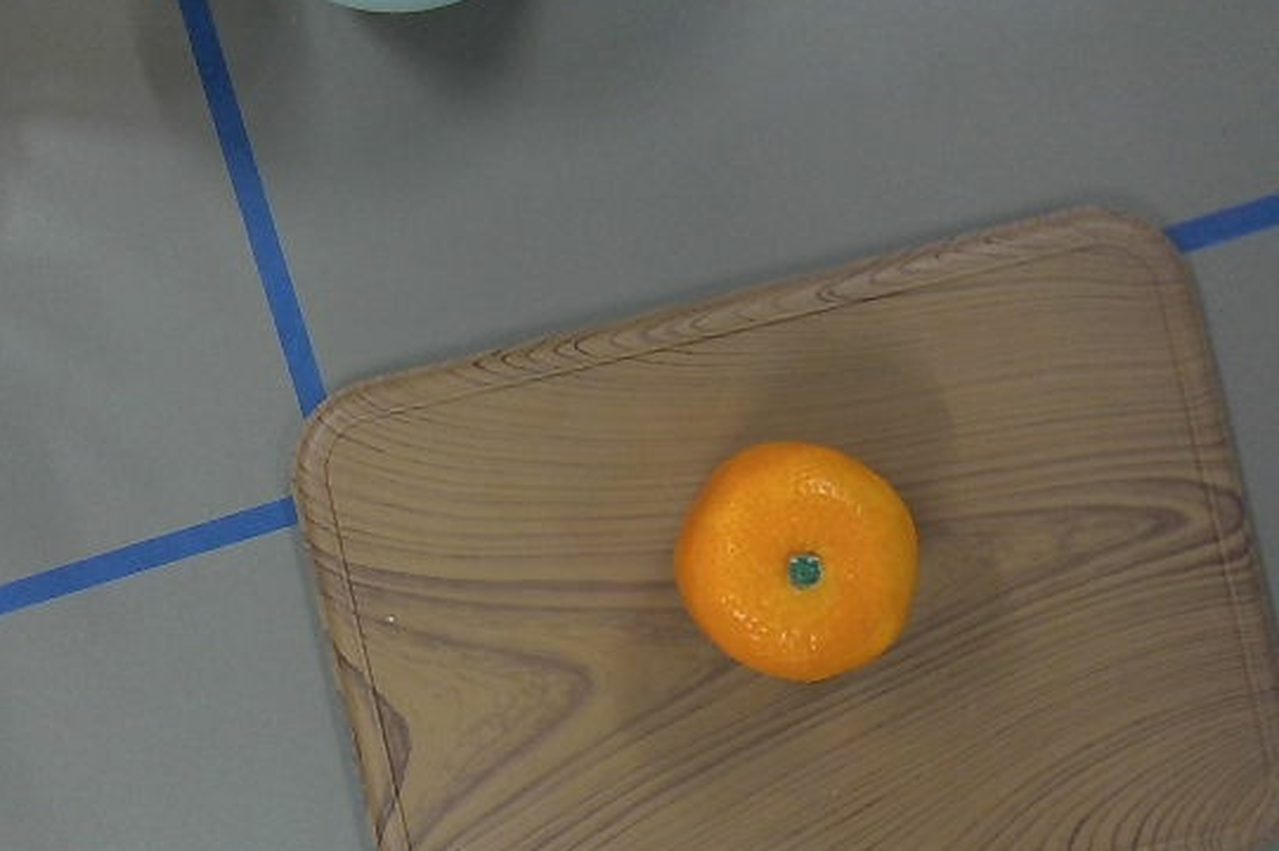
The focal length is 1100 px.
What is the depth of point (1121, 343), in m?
0.356
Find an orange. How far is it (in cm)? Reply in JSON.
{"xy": [797, 542], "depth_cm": 31.3}
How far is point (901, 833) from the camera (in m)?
0.361
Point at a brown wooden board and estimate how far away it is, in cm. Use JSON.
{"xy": [608, 807], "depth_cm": 36.9}
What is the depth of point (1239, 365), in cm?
35.9
